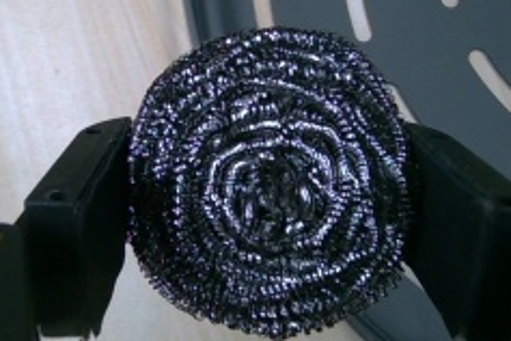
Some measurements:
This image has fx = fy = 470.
Work out how far the round steel-wool scourer is from the camera's viewpoint. Answer: Approx. 2.8 inches.
The round steel-wool scourer: how wide? Answer: Approx. 1.7 inches.
